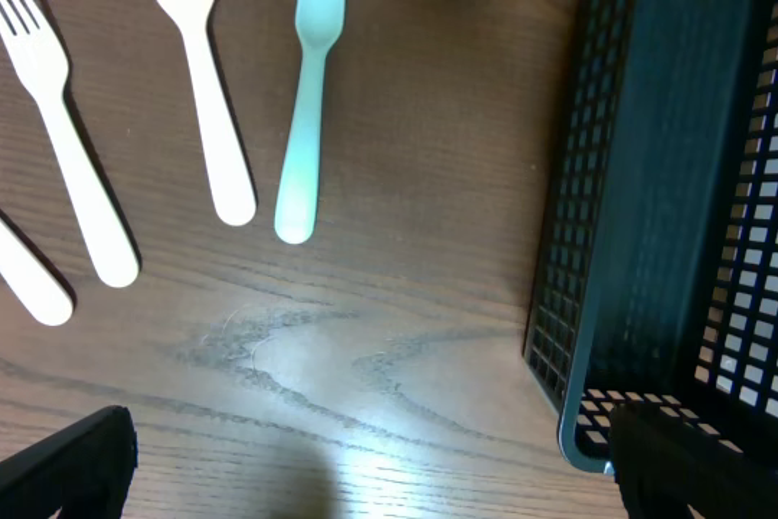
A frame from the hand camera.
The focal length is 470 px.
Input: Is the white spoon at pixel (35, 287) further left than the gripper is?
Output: yes
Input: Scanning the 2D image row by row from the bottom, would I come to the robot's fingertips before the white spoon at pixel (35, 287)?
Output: Yes.
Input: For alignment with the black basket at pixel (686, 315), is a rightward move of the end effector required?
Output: yes
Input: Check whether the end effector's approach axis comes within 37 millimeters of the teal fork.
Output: no
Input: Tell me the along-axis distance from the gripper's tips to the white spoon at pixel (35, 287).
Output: Around 154 millimeters forward.
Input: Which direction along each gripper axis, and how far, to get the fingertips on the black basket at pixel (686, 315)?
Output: Move 189 millimeters right, 87 millimeters down and 177 millimeters forward.
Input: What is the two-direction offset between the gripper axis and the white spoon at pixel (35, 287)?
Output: In the gripper's own frame, pointing the fingers straight at the white spoon at pixel (35, 287) calls for a shift of 196 millimeters left and 55 millimeters down.
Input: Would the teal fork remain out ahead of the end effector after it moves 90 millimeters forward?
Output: yes
